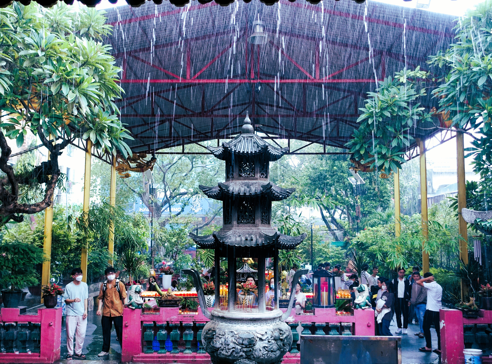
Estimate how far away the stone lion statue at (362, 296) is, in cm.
655.9
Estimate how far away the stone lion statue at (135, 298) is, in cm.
653.1
